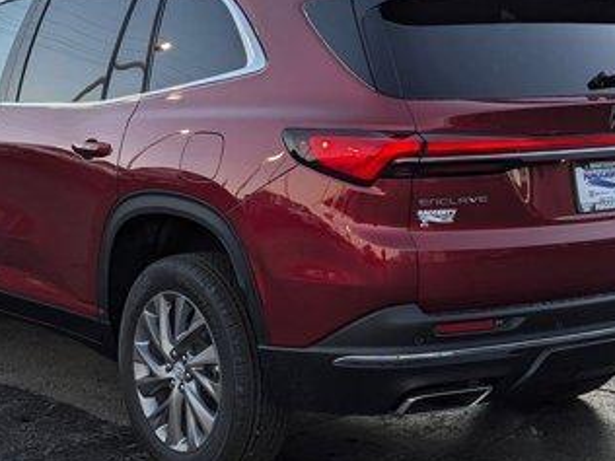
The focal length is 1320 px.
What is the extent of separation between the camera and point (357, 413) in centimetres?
417

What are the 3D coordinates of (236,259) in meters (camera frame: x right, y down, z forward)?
(-0.23, 0.10, 4.33)

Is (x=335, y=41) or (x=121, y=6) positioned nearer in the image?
(x=335, y=41)

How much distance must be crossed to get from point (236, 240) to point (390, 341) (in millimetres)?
651

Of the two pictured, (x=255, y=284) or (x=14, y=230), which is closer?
(x=255, y=284)

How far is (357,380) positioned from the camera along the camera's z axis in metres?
4.07

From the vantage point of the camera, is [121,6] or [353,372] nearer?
[353,372]

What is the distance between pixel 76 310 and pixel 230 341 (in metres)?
1.03

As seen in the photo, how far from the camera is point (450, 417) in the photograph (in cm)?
545

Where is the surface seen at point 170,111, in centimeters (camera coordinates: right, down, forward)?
(-48, -42, 466)

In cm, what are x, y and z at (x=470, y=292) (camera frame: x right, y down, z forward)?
(49, 19, 404)

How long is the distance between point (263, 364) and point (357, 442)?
983 mm

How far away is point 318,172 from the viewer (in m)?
4.06

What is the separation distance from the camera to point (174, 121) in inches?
182

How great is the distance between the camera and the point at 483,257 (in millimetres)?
4031

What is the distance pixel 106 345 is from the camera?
201 inches

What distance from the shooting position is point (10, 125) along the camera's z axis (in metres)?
5.48

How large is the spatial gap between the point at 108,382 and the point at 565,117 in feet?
8.89

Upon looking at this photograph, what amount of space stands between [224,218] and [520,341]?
3.40 feet

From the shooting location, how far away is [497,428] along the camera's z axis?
5.29m

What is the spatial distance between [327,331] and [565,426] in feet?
5.23
